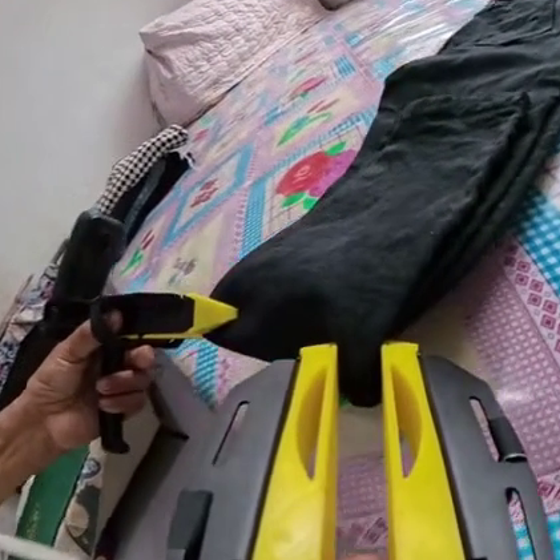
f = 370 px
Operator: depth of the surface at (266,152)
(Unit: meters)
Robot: Around 0.741 metres.
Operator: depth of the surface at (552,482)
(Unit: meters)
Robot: Around 0.132 metres.
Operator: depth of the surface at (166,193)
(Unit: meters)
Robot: Around 1.164 metres.
